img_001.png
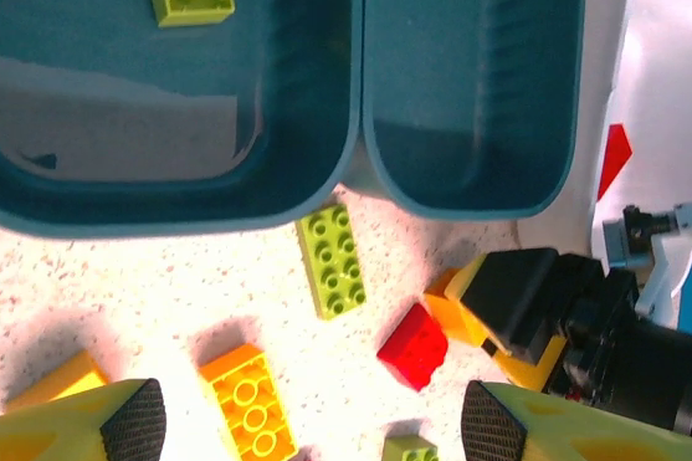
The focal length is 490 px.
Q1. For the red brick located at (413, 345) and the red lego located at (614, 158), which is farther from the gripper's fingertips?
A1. The red lego.

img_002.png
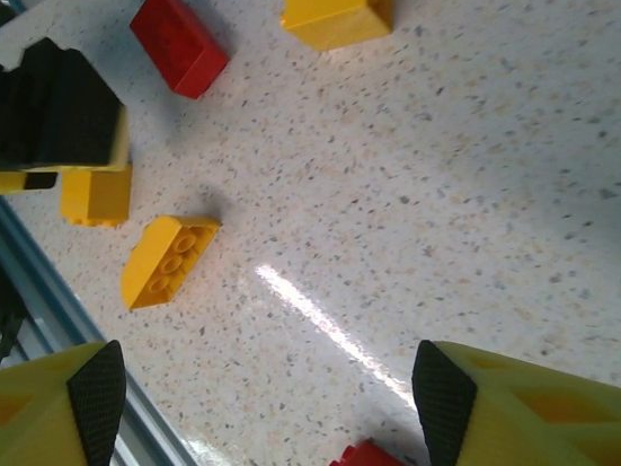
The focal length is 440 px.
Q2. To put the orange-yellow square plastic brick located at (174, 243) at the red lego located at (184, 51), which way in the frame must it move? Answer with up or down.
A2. Up.

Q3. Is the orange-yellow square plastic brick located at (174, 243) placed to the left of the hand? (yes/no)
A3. Yes.

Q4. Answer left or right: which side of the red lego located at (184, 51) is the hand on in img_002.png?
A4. Right.

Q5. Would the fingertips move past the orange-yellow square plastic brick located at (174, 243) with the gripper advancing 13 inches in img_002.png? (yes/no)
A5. Yes.

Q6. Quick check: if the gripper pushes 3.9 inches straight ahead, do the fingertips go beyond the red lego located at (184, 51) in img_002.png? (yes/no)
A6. No.

